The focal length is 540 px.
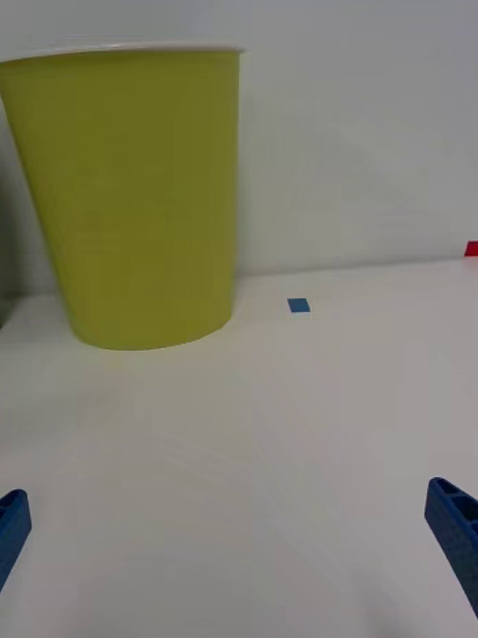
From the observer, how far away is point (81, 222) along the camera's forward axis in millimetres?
417

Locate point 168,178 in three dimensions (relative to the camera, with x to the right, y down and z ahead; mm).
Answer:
(-53, -105, 408)

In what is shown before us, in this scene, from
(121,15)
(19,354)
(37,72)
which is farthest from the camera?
(121,15)

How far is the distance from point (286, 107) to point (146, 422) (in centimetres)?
36.9

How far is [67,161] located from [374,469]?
11.75 inches

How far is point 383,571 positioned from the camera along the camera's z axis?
0.773 feet

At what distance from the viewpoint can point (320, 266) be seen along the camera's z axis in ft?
2.096

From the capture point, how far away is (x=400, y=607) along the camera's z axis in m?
0.218

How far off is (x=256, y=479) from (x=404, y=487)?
0.080m

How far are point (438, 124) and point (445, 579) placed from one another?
0.494 meters

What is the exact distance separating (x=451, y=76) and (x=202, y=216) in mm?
324

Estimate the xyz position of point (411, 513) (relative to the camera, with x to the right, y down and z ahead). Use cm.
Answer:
(8.7, 9.8, 26.7)

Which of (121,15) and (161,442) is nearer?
(161,442)

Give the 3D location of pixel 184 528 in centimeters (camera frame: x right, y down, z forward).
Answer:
(-2.7, 10.5, 26.5)

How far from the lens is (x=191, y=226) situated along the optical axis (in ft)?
1.426

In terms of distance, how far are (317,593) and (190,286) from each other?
0.280m

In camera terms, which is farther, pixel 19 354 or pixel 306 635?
pixel 19 354

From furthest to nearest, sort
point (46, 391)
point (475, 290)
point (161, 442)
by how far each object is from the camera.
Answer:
point (475, 290) → point (46, 391) → point (161, 442)

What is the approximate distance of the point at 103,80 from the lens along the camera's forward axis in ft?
1.188

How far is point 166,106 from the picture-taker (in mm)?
383

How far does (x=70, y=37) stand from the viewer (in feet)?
1.694

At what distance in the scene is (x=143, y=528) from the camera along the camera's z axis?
0.266m

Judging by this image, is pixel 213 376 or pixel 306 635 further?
pixel 213 376
